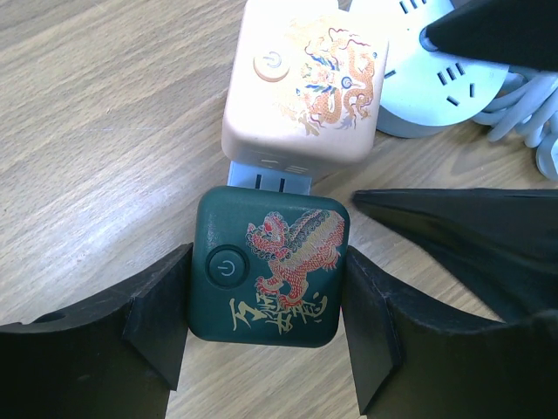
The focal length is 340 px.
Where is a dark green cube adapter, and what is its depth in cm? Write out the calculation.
Pixel: (270, 249)
Edge pixels: (259, 343), (276, 192)
Span in the image = sqrt((276 - 259)**2 + (343 - 192)**2) = 152 px
Actual span ~ 5.4 cm
Depth = focal length * actual span / span in the image = 340 * 5.4 / 152 = 12.1 cm
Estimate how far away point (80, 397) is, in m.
0.066
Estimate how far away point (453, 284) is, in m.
0.234
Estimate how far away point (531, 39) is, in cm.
12.8
